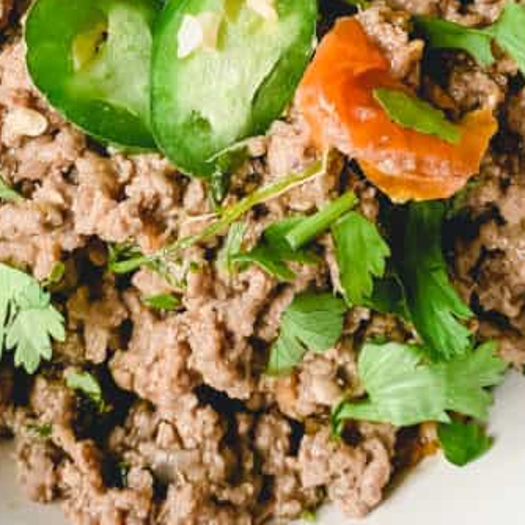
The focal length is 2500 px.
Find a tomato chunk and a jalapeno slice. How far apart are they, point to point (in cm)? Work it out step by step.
Tomato chunk: pixel (376, 129), depth ≈ 34.9 cm
Jalapeno slice: pixel (233, 38), depth ≈ 35.4 cm
Offset across the image ≈ 2.4 cm
Depth offset = 35.4 - 34.9 = 0.5 cm
Total distance = √(offset across the image² + depth offset²) = √(2.4² + 0.5²) = 2.5 cm
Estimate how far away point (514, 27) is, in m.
0.359
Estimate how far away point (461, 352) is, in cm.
36.2
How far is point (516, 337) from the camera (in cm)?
38.0
